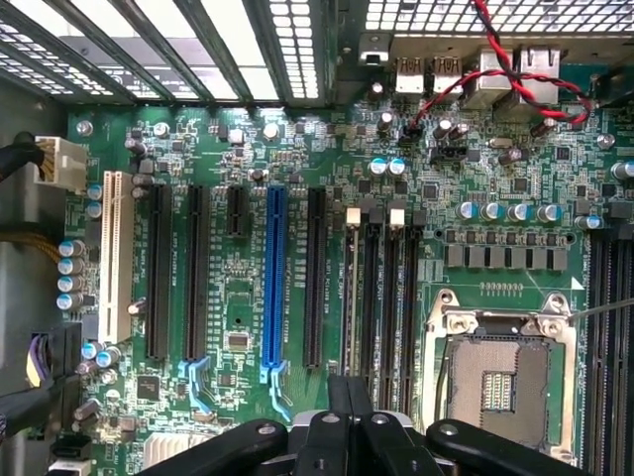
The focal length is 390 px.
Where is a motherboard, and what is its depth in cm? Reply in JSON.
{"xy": [259, 253], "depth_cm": 20.5}
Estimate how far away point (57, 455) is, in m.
0.20
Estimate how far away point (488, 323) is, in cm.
19.9
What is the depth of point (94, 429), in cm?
20.7
